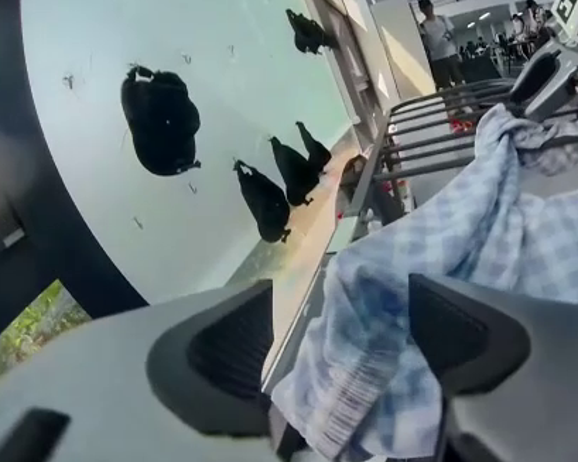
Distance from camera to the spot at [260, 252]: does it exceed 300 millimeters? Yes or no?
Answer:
yes
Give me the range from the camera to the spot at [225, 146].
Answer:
548 millimeters
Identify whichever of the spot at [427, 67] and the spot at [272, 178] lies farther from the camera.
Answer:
the spot at [427, 67]
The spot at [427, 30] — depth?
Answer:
1609 millimeters
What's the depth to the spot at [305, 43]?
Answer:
876 millimeters
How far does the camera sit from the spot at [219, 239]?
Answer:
537 millimeters
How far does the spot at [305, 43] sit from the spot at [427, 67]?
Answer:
1561 millimeters
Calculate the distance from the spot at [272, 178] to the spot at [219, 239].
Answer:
268 millimeters
